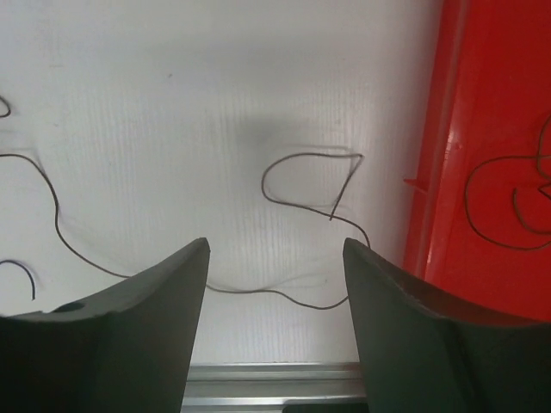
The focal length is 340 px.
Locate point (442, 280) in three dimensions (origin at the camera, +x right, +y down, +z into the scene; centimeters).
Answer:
(14.2, 6.4, 29.2)

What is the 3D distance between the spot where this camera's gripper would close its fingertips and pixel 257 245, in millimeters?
148

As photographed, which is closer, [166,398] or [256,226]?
[166,398]

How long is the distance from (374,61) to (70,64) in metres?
0.24

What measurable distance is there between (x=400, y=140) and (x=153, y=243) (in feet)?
0.75

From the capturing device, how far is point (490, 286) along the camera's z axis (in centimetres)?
29.6

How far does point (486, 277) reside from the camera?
0.963 feet

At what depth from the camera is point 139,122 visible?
0.27 metres

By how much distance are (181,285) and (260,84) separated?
0.648 feet

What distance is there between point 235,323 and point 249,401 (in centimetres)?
8.8

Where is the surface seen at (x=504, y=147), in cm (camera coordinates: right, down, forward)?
(18.0, -4.7, 26.8)

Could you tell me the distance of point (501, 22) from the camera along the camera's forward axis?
0.25 metres

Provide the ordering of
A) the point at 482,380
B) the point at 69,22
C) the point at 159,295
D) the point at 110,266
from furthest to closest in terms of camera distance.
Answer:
1. the point at 110,266
2. the point at 69,22
3. the point at 159,295
4. the point at 482,380

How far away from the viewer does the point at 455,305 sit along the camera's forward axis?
0.08m

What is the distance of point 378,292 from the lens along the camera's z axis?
3.88 inches

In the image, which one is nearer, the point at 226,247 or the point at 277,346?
the point at 226,247

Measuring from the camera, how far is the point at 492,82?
0.26 m

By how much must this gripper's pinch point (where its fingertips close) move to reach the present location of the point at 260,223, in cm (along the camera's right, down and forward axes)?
(-1.5, -0.4, 14.1)

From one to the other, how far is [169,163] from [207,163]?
3.2cm

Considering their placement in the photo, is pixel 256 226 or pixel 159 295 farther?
pixel 256 226

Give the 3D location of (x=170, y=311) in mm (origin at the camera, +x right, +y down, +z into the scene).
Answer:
(-32, 31, 99)

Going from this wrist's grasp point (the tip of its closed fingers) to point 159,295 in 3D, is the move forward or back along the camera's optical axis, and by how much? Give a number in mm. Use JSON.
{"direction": "back", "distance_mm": 60}

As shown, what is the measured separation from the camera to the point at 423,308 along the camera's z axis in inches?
2.92

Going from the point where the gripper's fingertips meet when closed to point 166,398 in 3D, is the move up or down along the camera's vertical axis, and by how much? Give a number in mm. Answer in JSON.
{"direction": "down", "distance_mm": 38}

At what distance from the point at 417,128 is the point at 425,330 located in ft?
0.78

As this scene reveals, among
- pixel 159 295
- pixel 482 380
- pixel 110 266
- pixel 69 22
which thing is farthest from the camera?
pixel 110 266

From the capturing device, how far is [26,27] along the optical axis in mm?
251
